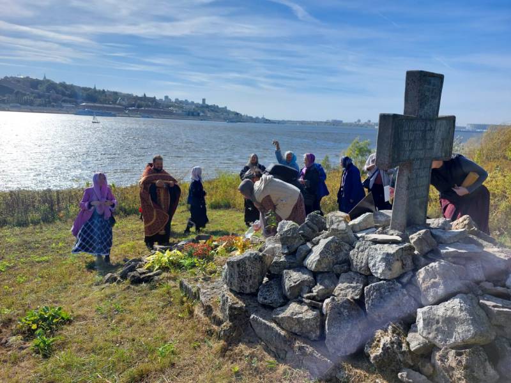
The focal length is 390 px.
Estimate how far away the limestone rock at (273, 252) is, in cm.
431.2
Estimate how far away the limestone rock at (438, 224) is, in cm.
384.2
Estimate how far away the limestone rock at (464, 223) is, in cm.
385.7
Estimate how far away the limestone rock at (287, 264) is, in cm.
402.1
